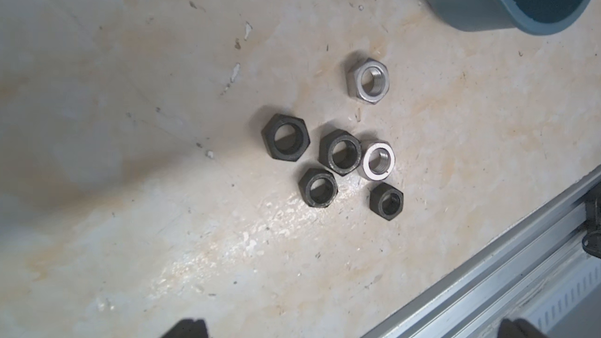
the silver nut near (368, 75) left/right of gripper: Right.
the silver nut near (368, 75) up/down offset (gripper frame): Up: 0.037 m.
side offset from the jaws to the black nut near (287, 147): Left: 0.032 m.
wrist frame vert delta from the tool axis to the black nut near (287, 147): Up: 0.007 m.
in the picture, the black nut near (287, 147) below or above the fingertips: Above.
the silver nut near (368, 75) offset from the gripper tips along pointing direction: 0.135 m.
